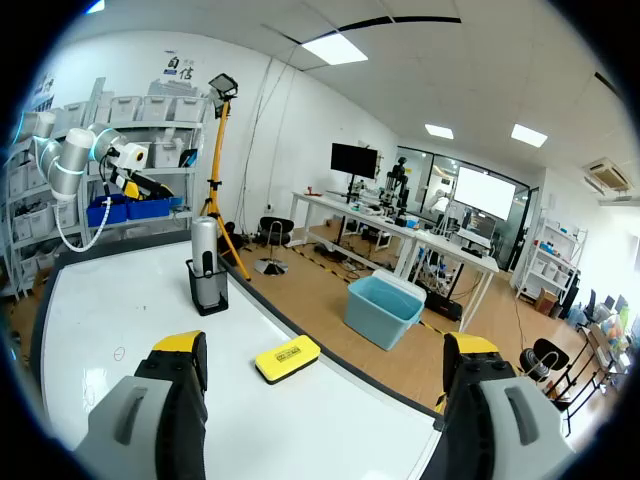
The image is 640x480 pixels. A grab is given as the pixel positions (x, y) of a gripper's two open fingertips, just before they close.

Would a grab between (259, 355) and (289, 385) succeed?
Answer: Yes

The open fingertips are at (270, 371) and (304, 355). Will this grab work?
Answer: No

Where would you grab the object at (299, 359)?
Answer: [[278, 344], [310, 377]]

